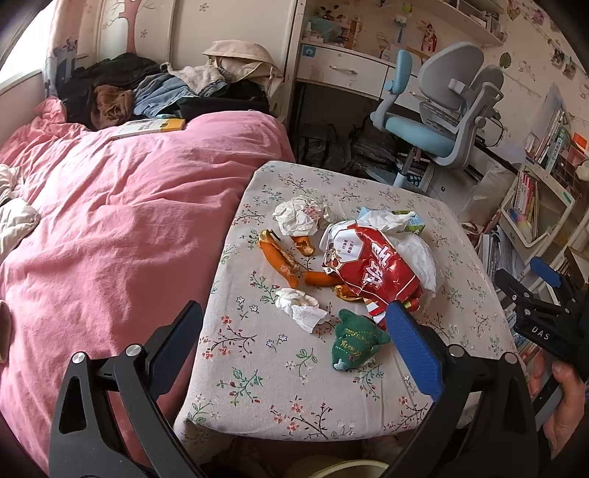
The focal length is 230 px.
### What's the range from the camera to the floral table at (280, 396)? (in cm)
The camera is 17 centimetres from the floral table at (280, 396).

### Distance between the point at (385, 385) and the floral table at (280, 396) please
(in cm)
Best guess: 11 centimetres.

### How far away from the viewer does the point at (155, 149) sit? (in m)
It's about 0.38 metres away.

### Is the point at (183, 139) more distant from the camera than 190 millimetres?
yes

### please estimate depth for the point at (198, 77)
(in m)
Close to 0.62 metres.

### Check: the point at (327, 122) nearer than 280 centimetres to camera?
yes

